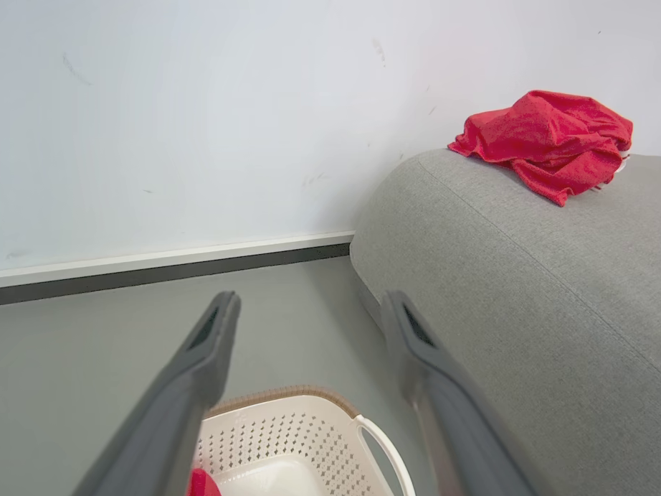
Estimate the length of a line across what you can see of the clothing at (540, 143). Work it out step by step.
Real span ≈ 12.9 cm
Endpoints: (522, 180), (566, 94)
Apparent span = √((566 − 522)² + (180 − 94)²) = 97 px
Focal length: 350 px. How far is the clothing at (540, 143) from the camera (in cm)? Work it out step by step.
Depth = focal length × real span / apparent span = 350 × 12.9 / 97 = 46.5 cm
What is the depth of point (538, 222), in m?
0.426
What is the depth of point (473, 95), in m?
0.682
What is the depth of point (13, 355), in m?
0.519
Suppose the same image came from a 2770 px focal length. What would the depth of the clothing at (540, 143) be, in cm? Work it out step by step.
Depth = focal length × real span / apparent span = 2770 × 12.9 / 97 = 368.4 cm
